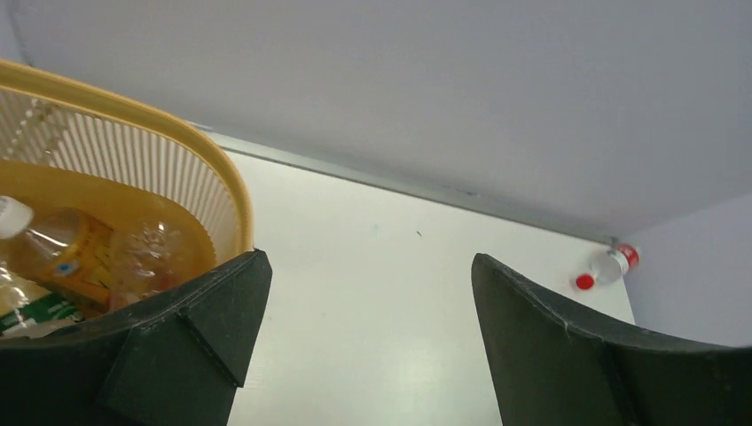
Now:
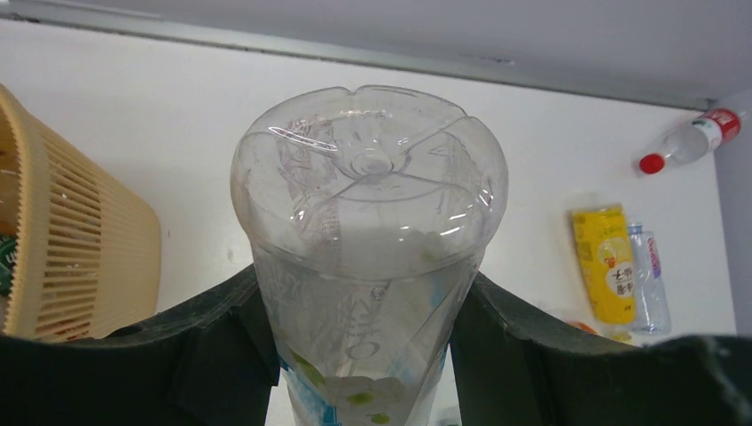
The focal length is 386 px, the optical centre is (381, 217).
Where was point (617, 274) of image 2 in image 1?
hidden
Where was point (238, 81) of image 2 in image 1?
[270, 186]
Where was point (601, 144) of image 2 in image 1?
[546, 264]
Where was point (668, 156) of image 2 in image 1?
[595, 277]
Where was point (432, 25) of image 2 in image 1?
[425, 162]
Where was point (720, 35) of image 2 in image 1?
[618, 192]
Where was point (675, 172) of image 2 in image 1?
[601, 290]
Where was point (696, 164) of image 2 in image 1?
[614, 285]
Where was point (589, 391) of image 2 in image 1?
on the gripper
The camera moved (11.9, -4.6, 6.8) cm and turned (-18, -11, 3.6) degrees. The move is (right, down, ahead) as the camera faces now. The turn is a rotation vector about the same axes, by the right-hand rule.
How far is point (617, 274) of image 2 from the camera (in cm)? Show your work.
Match in image 1: hidden, so can't triangulate
Depth by eye ~ 54.2 cm
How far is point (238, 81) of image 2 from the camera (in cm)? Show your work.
Match in image 1: (270, 186)
Lens distortion: small
With the camera's turn undone = (270, 186) rotated by (18, 11, -3.6) degrees = (337, 65)
Parallax in x = 337 - 238 = 99 px
Pixels from centre = 337 - 381 = -44 px
Depth = (focal length * move right - pixels from centre * move ahead) / parallax = (386 * 11.9 - (-44) * 6.8) / 99 = (4593.4 - (-299.2)) / 99 = 4892.6 / 99 = 49.4 cm
